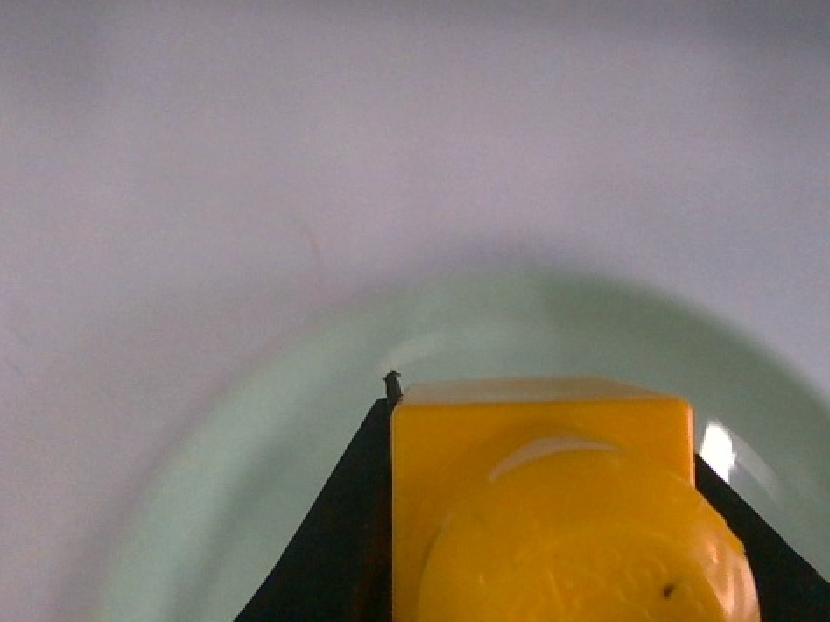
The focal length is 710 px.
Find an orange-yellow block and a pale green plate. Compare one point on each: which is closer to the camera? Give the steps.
Orange-yellow block: pixel (559, 544), depth ≈ 6.1 cm
Pale green plate: pixel (221, 512), depth ≈ 15.6 cm
Depths: 6.1 < 15.6
Closer: orange-yellow block
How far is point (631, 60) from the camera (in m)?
0.22
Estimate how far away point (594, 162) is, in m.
0.21
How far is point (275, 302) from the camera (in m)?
0.18
